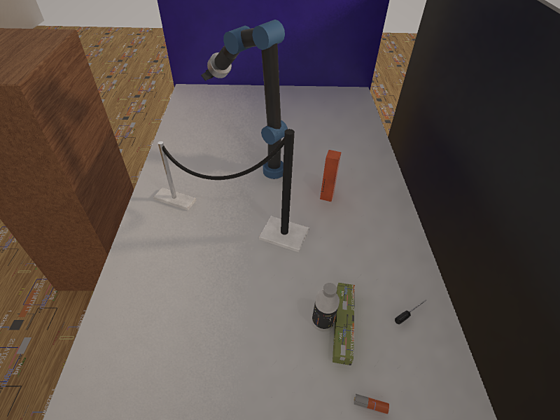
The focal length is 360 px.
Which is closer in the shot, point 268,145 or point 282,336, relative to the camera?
point 282,336

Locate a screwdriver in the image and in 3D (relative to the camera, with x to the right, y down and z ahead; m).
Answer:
[405,315], at (0.314, 0.263, 0.901)

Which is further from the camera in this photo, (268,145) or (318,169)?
(318,169)

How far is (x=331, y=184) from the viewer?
115.0 cm

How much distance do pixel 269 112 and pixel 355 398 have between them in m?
0.804

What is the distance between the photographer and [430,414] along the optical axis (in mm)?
762

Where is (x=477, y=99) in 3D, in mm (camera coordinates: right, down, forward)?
(625, -351, 1139)

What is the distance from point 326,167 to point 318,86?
81.4 cm

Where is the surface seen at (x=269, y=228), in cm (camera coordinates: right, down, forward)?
(-3.1, 5.6, 109.5)

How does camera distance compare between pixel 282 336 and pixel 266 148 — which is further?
pixel 266 148

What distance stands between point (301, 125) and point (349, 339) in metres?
0.953

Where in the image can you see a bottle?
(325, 308)

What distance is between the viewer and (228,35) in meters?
1.000

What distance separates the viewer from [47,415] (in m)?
0.743

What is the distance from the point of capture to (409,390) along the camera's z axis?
79.4 centimetres

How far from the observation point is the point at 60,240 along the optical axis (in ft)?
5.517

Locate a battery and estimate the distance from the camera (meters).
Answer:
(372, 404), 0.754 meters

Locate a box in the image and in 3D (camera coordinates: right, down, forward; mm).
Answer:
(344, 325), at (154, 276, 858)

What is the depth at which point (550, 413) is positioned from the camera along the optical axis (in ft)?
2.742

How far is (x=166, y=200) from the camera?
1.169 metres

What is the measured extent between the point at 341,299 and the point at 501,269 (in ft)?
1.588
